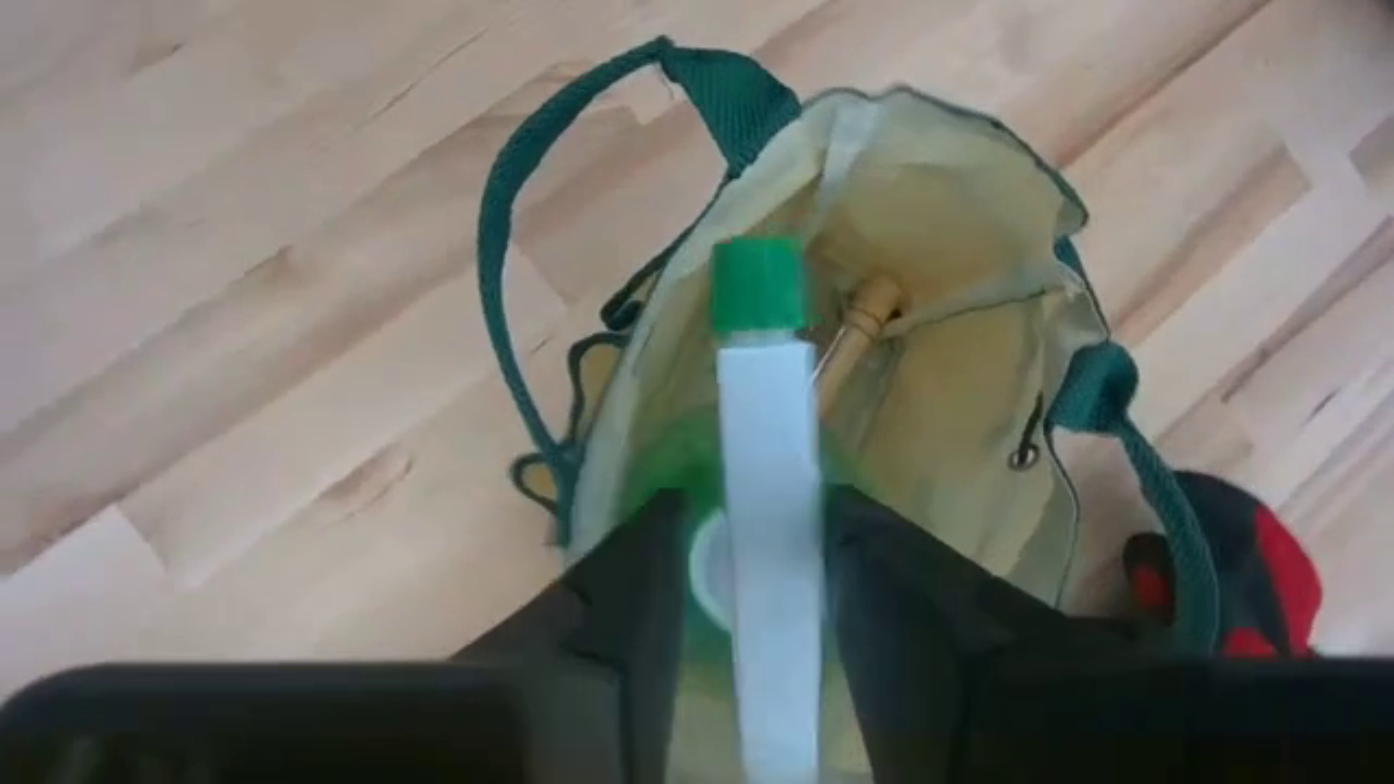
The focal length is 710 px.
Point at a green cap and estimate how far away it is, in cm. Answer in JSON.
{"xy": [756, 262], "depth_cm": 10.4}
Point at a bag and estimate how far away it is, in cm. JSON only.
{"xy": [981, 345], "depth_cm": 25.2}
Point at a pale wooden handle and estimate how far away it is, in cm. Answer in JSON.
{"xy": [854, 336], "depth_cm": 30.5}
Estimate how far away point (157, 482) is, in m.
0.28
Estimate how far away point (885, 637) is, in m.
0.08
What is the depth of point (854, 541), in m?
0.09
